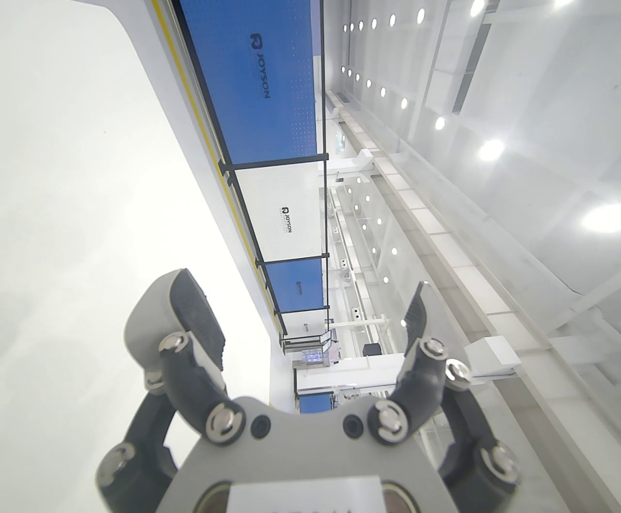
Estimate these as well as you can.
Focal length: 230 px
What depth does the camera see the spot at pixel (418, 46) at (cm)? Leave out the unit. 374
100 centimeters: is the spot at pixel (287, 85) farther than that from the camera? Yep
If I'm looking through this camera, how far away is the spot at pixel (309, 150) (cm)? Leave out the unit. 224
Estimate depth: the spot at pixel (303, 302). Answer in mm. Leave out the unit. 3048
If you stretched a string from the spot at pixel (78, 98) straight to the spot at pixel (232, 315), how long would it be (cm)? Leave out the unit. 49
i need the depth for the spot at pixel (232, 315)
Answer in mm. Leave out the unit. 603
